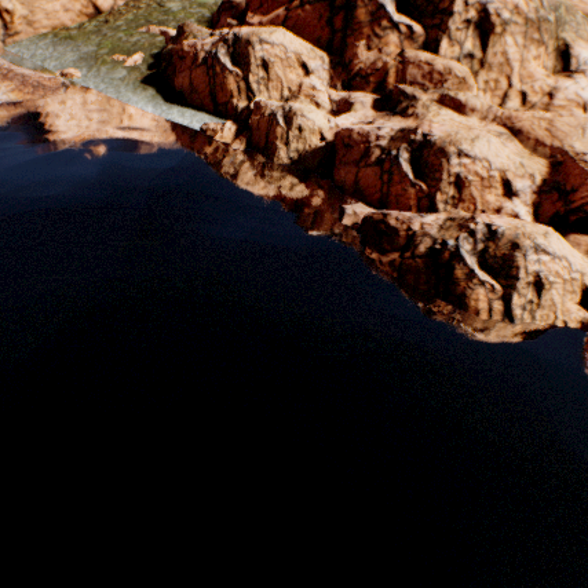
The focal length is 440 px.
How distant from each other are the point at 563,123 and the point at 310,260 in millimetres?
12592

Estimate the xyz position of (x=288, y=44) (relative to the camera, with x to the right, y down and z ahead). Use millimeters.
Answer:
(-329, -12965, 22399)

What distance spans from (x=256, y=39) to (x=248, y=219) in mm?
11965

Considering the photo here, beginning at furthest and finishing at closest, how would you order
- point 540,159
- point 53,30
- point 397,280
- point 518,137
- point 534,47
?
point 53,30 → point 534,47 → point 518,137 → point 540,159 → point 397,280

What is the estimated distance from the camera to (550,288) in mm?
13807

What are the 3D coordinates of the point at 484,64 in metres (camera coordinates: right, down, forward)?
(9.37, -11.51, 22.38)

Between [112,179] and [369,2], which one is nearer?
[112,179]

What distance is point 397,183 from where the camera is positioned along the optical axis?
17.5 m

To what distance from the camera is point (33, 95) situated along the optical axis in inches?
881

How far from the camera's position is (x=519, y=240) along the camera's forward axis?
1379 cm

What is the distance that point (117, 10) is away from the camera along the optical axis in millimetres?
33257

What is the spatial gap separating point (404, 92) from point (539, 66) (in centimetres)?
780

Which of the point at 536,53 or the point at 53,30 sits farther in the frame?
the point at 53,30

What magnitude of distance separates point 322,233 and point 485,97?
43.8 ft

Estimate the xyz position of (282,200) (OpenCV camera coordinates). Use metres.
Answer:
(-0.49, -3.84, 17.75)

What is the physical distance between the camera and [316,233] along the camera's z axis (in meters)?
16.1

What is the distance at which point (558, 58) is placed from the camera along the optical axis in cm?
2388

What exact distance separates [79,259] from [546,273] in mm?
13831

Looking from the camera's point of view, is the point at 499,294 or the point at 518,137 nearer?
the point at 499,294

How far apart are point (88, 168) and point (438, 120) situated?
49.2ft

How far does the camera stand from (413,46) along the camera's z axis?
2187cm

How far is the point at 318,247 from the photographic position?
15.3 meters

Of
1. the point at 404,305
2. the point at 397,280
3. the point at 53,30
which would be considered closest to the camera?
the point at 404,305
